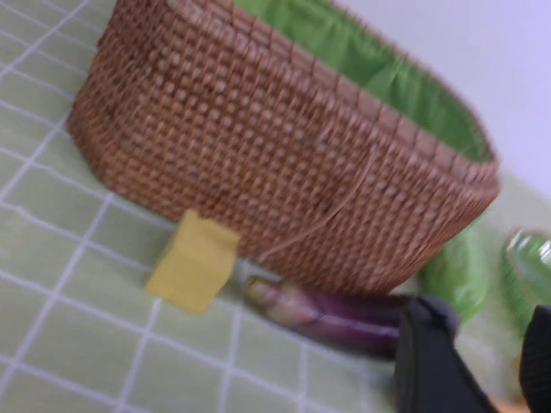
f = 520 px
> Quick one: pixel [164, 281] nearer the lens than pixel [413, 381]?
No
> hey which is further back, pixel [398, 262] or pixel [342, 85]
Pixel [398, 262]
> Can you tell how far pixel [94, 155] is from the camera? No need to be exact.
31cm
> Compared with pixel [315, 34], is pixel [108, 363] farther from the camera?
No
